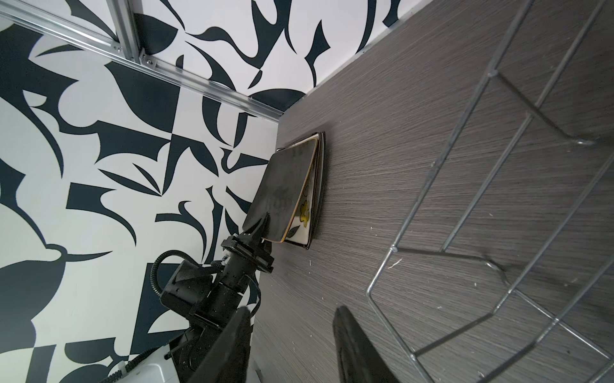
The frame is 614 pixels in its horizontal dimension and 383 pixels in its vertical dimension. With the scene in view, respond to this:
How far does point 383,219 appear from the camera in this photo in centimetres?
30.2

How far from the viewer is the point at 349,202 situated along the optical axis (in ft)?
1.194

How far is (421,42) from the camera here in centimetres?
29.5

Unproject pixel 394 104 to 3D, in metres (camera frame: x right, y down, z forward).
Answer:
(0.150, -0.124, 0.316)

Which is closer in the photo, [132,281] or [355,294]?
[355,294]

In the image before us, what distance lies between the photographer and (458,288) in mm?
215

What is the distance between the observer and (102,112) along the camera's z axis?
0.519 meters

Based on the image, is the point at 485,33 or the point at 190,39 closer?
the point at 485,33

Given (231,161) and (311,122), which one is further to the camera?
(231,161)

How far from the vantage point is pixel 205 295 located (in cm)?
36.0

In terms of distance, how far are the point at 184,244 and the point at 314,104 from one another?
493mm

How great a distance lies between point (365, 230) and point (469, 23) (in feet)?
0.871

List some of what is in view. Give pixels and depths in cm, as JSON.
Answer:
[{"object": "top black plate", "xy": [279, 185], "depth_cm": 47.3}]

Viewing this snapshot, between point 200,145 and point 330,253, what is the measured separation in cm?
47.6

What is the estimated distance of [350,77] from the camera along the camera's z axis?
0.413 m

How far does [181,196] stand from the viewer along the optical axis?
600mm

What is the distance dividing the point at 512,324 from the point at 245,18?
550 millimetres

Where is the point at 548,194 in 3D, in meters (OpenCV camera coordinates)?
(0.206, 0.000, 0.174)
